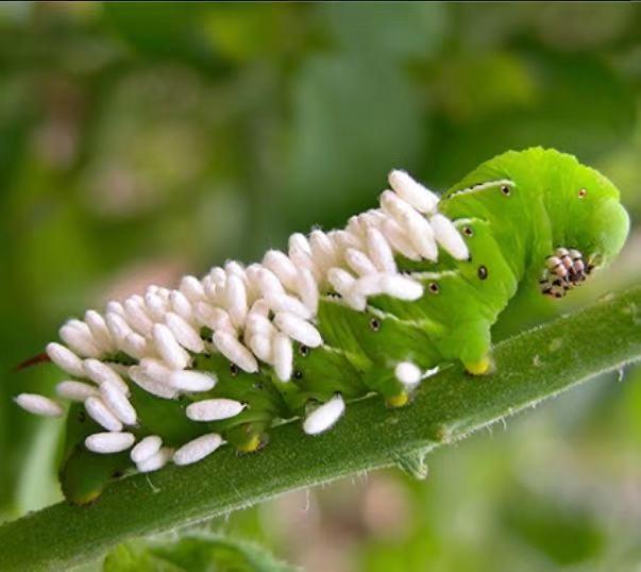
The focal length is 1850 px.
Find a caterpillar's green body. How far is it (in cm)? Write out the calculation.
Location: (397, 326)
Opposite edges: (69, 497), (613, 190)
Size in pixels = sqrt((613 - 69)**2 + (497 - 190)**2) = 625 px
Real size ~ 4.7 cm
Depth = focal length * real size / size in pixels = 1850 * 4.7 / 625 = 13.9 cm
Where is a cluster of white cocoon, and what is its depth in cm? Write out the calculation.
Location: (242, 320)
Opposite edges: (35, 413), (450, 221)
Size in pixels = sqrt((450 - 35)**2 + (413 - 221)**2) = 457 px
Real size ~ 3.4 cm
Depth = focal length * real size / size in pixels = 1850 * 3.4 / 457 = 13.8 cm
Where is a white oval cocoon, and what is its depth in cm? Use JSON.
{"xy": [214, 409], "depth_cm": 13.4}
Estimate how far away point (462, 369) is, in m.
0.129
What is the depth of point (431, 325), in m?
0.138
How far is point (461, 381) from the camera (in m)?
0.128
